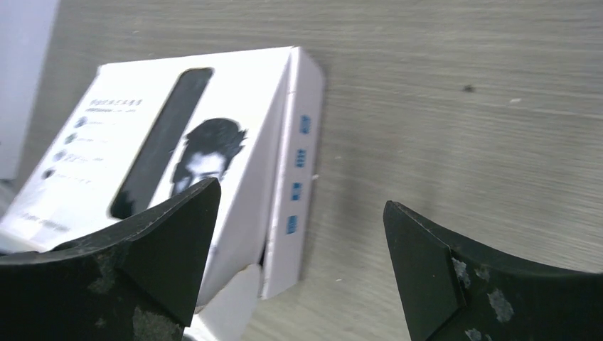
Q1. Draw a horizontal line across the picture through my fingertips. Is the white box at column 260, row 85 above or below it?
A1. above

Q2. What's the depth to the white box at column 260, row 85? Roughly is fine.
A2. 0.24 m

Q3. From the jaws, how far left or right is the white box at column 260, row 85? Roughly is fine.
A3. 0.03 m to the left

